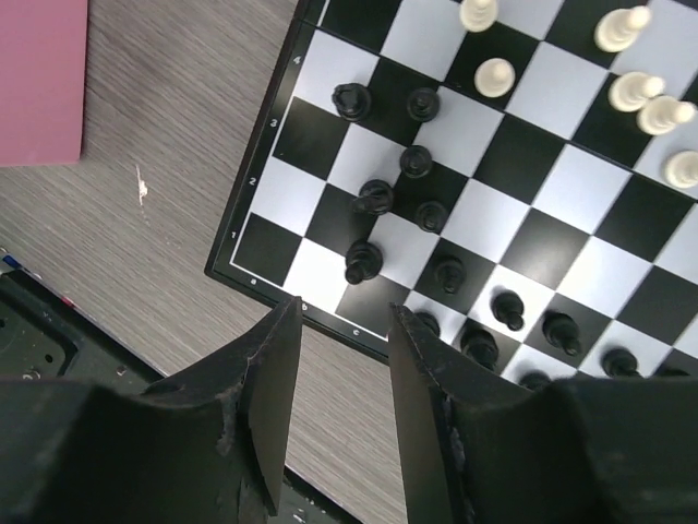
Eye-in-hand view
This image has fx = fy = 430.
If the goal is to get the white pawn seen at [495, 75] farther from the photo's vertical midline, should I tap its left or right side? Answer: Left
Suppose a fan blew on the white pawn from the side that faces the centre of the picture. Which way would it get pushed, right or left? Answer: Right
